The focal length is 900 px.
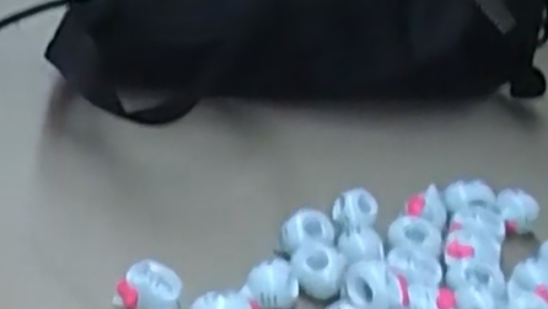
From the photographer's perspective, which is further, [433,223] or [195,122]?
[195,122]

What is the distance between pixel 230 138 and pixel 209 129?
12 mm

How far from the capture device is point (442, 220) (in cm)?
43.8

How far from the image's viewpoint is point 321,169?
0.492 meters

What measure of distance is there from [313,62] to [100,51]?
0.128 metres

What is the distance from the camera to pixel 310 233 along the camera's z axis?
1.345 ft

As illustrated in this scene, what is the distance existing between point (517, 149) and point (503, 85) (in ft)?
0.132

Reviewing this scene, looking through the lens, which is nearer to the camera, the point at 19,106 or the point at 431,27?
the point at 19,106

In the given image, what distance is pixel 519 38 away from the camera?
1.830 ft

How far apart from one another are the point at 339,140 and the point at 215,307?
0.593 ft

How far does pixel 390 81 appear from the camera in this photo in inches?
21.54

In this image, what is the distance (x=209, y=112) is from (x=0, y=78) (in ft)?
0.369

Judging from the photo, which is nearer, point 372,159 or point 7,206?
point 7,206

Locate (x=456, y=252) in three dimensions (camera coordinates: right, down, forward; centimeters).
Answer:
(8.3, 4.5, 41.9)

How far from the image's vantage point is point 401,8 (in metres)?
0.540

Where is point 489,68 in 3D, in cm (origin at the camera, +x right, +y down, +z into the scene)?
(13.1, -5.3, 56.0)

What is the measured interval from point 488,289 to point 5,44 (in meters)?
0.275

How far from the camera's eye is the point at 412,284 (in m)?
0.392

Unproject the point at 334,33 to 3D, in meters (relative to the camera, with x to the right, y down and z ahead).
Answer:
(0.034, -0.068, 0.513)

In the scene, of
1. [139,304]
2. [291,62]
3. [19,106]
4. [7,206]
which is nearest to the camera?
[139,304]

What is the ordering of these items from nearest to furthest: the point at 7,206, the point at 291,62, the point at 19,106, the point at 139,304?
the point at 139,304 < the point at 7,206 < the point at 19,106 < the point at 291,62

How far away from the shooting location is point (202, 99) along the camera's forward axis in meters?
0.501

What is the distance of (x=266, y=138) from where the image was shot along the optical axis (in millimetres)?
485
